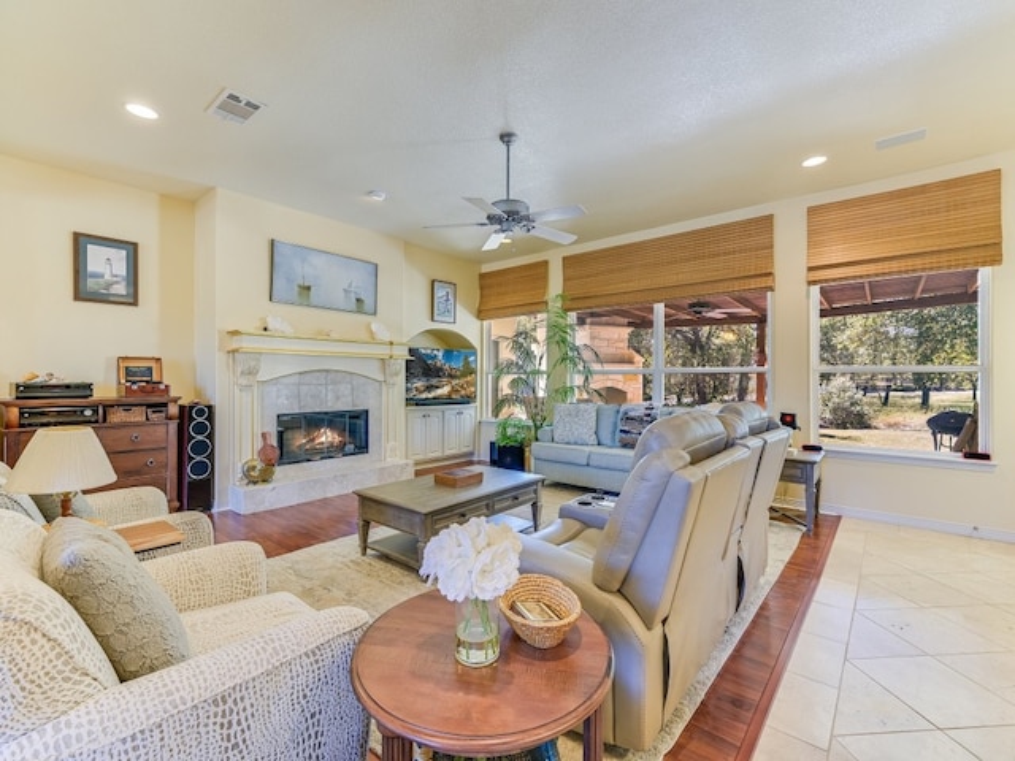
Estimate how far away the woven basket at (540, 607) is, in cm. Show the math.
Edge pixels: (508, 589), (565, 639)
Actual span ≈ 20.7 cm
Apparent span = √((565 − 508)² + (639 − 589)²) = 76 px
Focal length ≈ 470 px
Distance = focal length × actual span / apparent span = 470 × 20.7 / 76 = 128.0 cm
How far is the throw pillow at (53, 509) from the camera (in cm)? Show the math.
Edge pixels: (31, 497), (96, 518)
Actual span ≈ 29.6 cm
Apparent span = √((96 − 31)² + (518 − 497)²) = 68 px
Distance = focal length × actual span / apparent span = 470 × 29.6 / 68 = 204.6 cm
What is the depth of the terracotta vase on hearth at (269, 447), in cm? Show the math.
Edge pixels: (268, 431), (268, 466)
Actual span ≈ 33.5 cm
Apparent span = 466 − 431 = 35 px
Distance = focal length × actual span / apparent span = 470 × 33.5 / 35 = 449.9 cm
